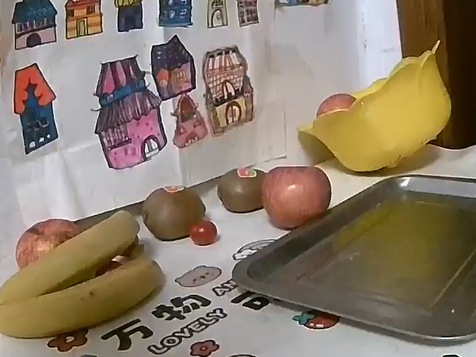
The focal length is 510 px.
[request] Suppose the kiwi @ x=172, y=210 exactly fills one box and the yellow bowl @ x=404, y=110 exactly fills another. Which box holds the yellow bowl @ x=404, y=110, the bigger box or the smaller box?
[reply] The bigger box.
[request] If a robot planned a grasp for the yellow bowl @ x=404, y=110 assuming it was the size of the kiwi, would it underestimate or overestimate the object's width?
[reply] Underestimate.
